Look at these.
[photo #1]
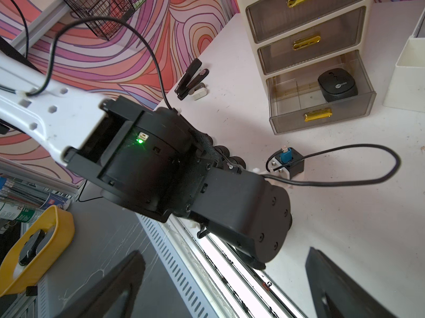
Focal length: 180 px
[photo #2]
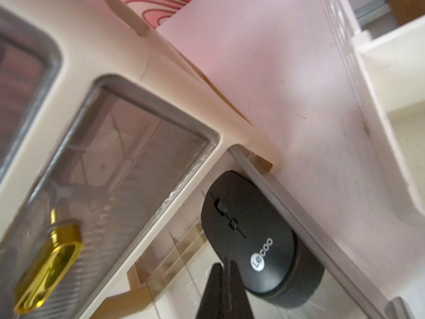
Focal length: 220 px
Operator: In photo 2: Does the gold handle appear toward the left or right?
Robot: left
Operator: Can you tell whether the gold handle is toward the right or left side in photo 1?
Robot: right
